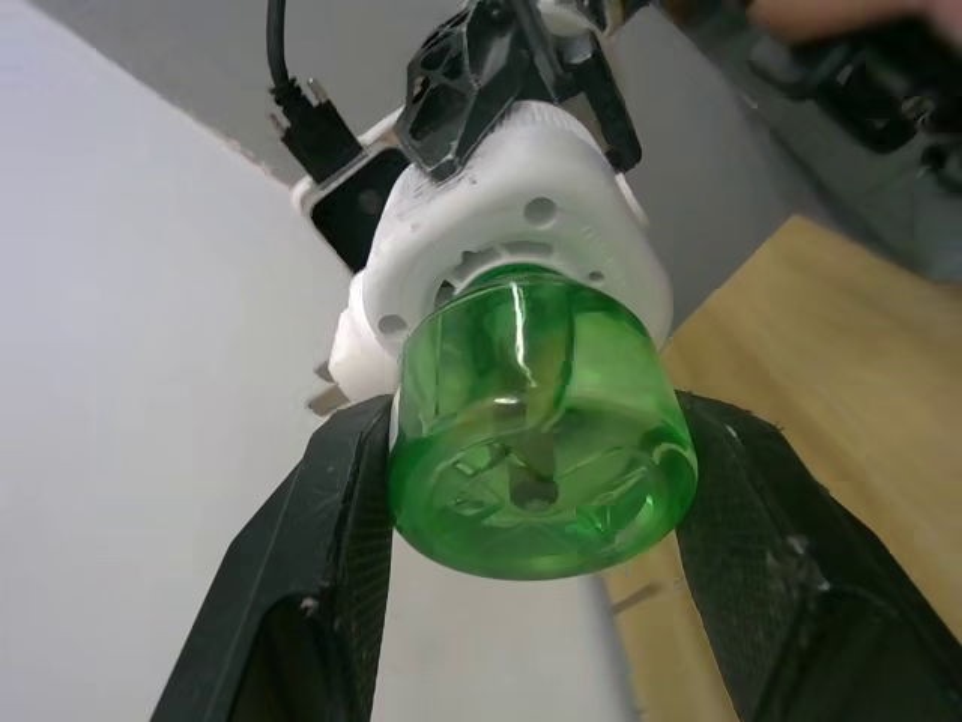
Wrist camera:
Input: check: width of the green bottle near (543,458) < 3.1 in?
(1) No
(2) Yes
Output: (2)
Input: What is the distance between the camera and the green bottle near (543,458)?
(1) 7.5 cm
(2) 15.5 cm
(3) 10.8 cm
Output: (1)
